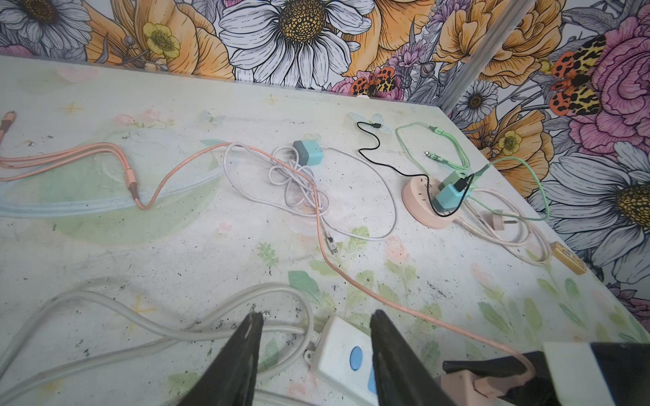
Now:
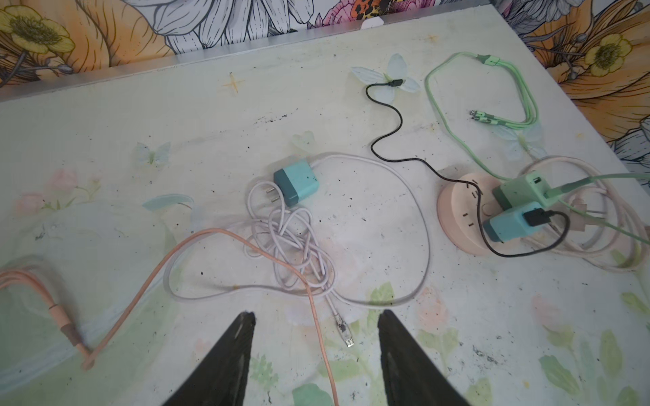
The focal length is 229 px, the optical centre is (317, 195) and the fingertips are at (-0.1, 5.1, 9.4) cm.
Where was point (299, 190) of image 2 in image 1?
[310, 153]
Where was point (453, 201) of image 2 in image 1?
[412, 186]
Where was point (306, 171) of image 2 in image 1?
[316, 145]
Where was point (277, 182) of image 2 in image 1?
[295, 146]
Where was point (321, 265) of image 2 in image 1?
[318, 201]
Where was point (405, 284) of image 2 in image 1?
[378, 230]
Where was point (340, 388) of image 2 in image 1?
[324, 280]
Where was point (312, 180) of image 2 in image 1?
[319, 151]
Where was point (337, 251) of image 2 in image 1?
[330, 199]
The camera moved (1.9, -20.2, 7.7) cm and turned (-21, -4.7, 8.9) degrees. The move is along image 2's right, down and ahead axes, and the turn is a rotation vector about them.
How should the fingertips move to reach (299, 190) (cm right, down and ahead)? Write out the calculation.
Match in image 1: (310, 153)
Lens distortion: small
Corrected for the turn = (310, 153) rotated by (21, 4.7, -8.9) degrees = (315, 56)
Parallax in y = 56 - 190 = -134 px
Pixels from centre = 56 - 195 = -139 px
Depth = (focal length * move down - pixels from centre * move ahead) / parallax = (229 * (-20.2) - (-139) * 7.7) / (-134) = (-4625.8 - (-1070.3)) / (-134) = -3555.5 / (-134) = 26.5 cm
Right of the camera = (x - centre x) * depth / focal length = (299 - 317) * 26.5 / 229 = -2.1 cm
Down from the camera = (y - centre y) * depth / focal length = (190 - 195) * 26.5 / 229 = -0.6 cm
Offset = (right, down, depth) - fingertips = (-2.1, -0.6, 26.5) - (-0.1, 5.1, 9.4) = (-2.0, -5.7, 17.1) cm
Is that point where the fingertips would close? no
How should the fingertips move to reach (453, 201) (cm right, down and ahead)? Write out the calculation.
Match in image 1: (412, 186)
Lens distortion: small
Corrected for the turn = (412, 186) rotated by (21, 4.7, -8.9) degrees = (436, 75)
Parallax in y = 75 - 201 = -126 px
Pixels from centre = 75 - 195 = -120 px
Depth = (focal length * move down - pixels from centre * move ahead) / parallax = (229 * (-20.2) - (-120) * 7.7) / (-126) = (-4625.8 - (-924)) / (-126) = -3701.8 / (-126) = 29.4 cm
Right of the camera: about 17.6 cm
Down from the camera: about 0.7 cm
Offset = (right, down, depth) - fingertips = (17.6, 0.7, 29.4) - (-0.1, 5.1, 9.4) = (17.7, -4.4, 20.0) cm
Is that point where the fingertips would close? no
